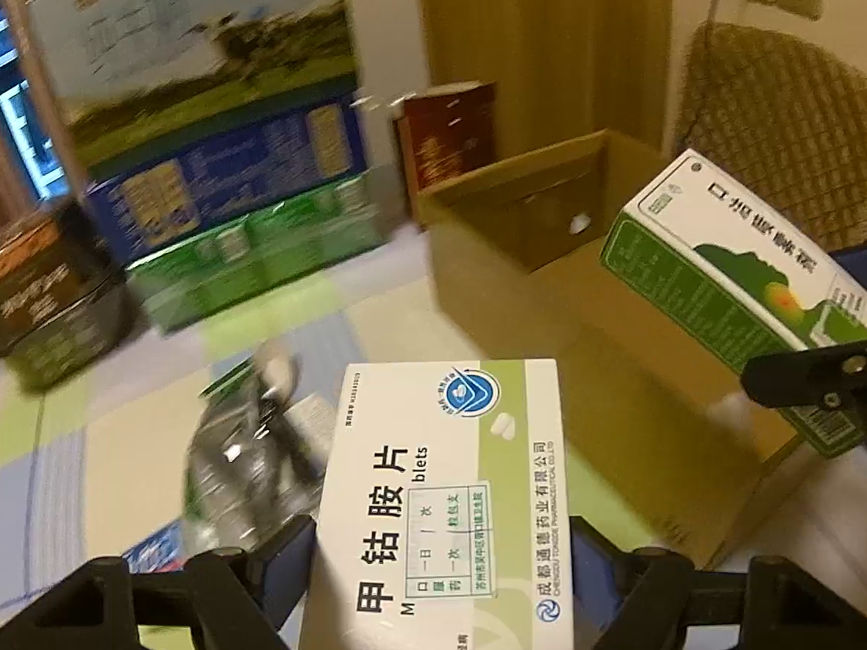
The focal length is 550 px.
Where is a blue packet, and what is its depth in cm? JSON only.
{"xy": [158, 551], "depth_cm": 34.5}
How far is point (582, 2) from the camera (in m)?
0.719
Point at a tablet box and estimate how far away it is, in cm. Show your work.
Position in the image: (445, 506)
Opposite edges: (318, 525), (569, 525)
Apparent size = 569 − 318 = 251 px
True size ≈ 6.6 cm
Depth = focal length × true size / apparent size = 550 × 6.6 / 251 = 14.5 cm
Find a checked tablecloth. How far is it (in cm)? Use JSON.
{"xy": [84, 433], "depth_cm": 45.1}
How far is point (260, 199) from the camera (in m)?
0.490
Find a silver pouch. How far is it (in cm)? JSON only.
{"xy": [239, 455], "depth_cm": 38.2}
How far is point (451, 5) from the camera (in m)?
0.630
